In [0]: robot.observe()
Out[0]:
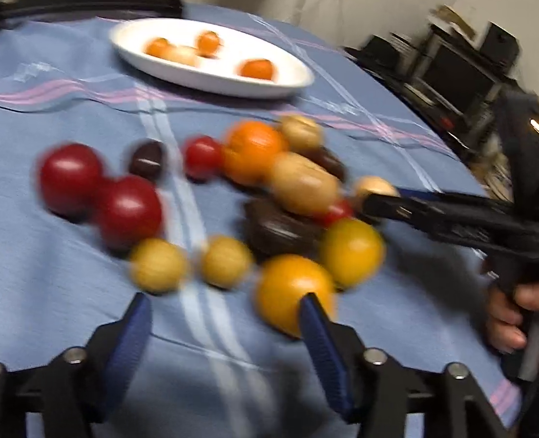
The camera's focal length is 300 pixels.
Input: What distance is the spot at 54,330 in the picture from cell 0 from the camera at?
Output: The camera is 9.7 cm from the spot at 54,330 in the picture from cell 0.
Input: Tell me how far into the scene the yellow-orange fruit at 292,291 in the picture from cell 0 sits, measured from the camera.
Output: Depth: 13.4 cm.
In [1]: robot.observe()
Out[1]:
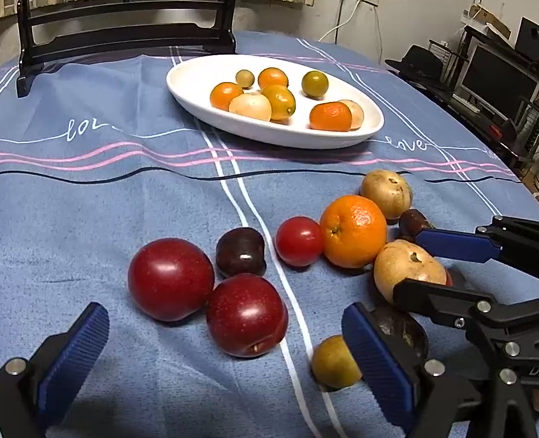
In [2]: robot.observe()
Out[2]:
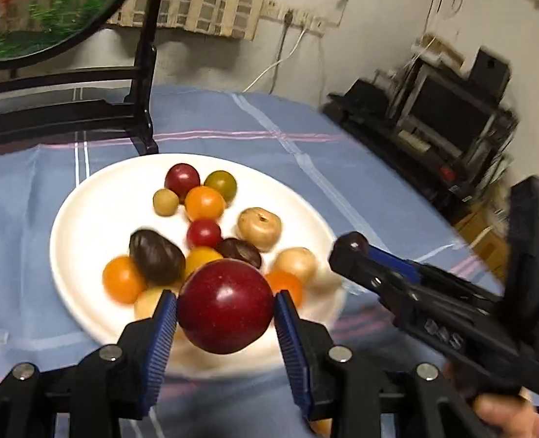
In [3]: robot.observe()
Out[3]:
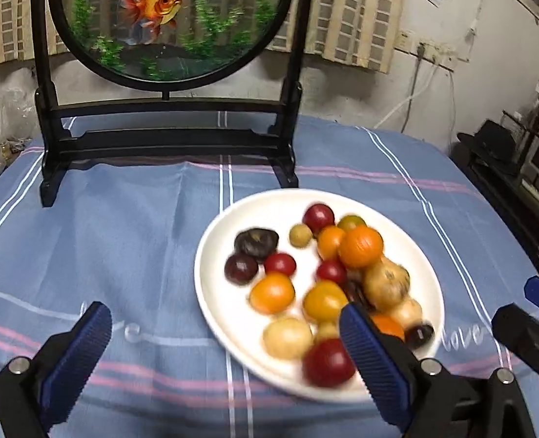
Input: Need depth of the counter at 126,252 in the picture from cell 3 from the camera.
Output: The camera is 28.3 cm from the counter at 126,252 in the picture from cell 3.
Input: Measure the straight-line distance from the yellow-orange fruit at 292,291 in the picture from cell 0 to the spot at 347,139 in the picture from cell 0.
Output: My estimate is 24.4 cm.
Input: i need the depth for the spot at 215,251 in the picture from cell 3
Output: 28.8 cm or so.
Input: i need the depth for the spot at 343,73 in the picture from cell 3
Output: Its depth is about 99.2 cm.
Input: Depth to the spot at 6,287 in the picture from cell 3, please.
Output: About 21.0 cm from the camera.
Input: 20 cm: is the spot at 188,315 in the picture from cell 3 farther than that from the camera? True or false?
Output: true
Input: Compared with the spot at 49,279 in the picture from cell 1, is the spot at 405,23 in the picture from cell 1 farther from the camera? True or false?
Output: true
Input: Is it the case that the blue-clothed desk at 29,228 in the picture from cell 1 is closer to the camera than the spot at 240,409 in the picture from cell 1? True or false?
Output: false
